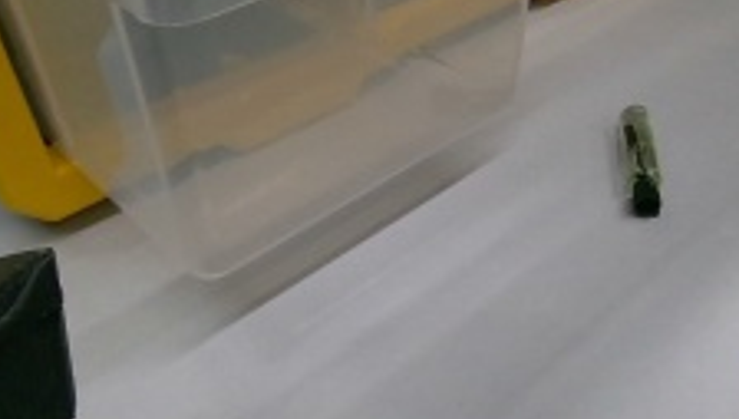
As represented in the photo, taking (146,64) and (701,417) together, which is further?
(701,417)

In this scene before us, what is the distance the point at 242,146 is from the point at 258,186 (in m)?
0.01

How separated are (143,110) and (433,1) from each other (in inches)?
2.96

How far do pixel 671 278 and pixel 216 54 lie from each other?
0.13m

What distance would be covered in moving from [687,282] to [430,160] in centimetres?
9.0

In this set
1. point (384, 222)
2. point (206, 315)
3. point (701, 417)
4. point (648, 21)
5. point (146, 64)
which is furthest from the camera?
point (648, 21)

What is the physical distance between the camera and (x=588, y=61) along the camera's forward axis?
0.960 ft

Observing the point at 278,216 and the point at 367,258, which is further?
the point at 367,258

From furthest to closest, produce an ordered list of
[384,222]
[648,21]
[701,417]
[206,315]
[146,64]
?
[648,21] → [384,222] → [206,315] → [701,417] → [146,64]

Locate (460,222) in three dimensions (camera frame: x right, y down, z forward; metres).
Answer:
(0.027, 0.004, 0.216)

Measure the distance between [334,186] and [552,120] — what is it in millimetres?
108

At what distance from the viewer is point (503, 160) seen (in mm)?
241

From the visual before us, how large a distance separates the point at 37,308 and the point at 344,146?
10.7cm

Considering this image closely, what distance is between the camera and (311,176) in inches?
6.98

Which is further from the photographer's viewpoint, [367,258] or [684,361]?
[367,258]

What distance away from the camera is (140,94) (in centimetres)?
13.9

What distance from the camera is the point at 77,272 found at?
207 mm

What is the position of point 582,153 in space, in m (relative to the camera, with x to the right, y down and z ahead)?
(0.071, -0.018, 0.241)

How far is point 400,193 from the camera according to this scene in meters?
0.23

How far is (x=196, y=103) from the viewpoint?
0.14 m

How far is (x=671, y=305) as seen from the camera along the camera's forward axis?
0.609ft

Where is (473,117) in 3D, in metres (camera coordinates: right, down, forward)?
(0.030, -0.026, 0.211)

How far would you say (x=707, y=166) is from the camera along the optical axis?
233 mm
